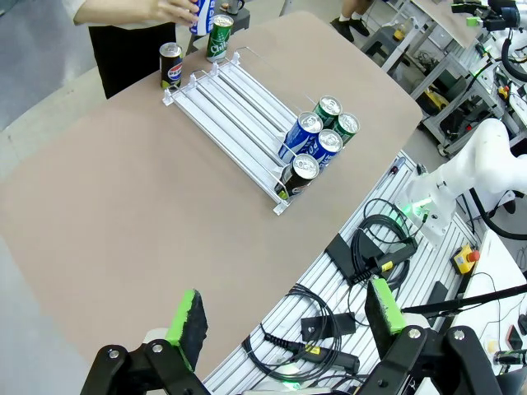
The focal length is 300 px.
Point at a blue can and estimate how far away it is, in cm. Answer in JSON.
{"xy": [308, 125], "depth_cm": 55.3}
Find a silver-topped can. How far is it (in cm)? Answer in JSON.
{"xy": [328, 109], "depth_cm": 58.2}
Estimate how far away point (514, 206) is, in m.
2.279
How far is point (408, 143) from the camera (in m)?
2.126
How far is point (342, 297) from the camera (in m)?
0.753
